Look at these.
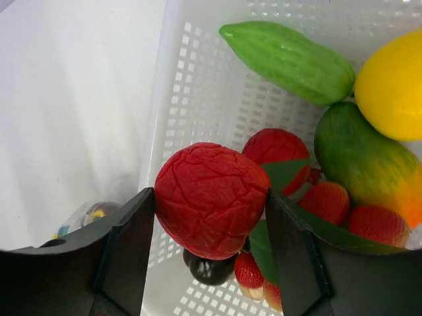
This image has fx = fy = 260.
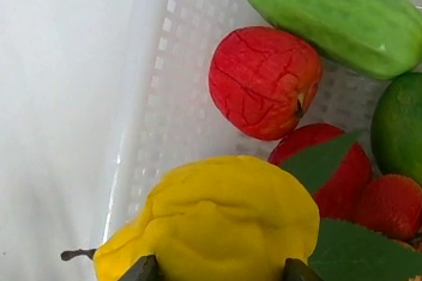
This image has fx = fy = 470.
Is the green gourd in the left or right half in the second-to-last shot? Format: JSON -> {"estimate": "right"}
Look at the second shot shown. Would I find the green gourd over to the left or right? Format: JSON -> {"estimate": "right"}
